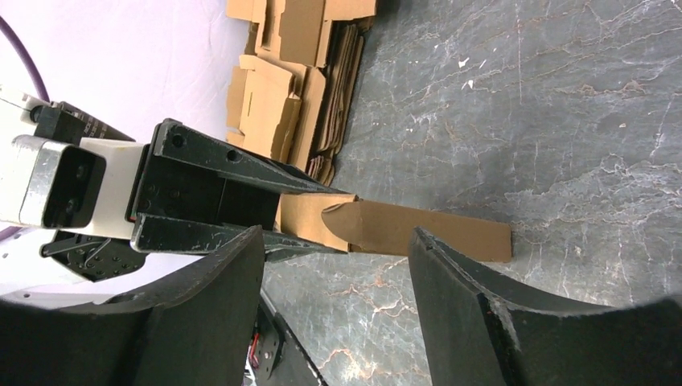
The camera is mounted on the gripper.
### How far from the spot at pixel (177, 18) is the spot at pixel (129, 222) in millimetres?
623 mm

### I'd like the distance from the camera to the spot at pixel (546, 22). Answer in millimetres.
244 mm

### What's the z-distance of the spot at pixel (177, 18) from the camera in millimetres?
677 mm

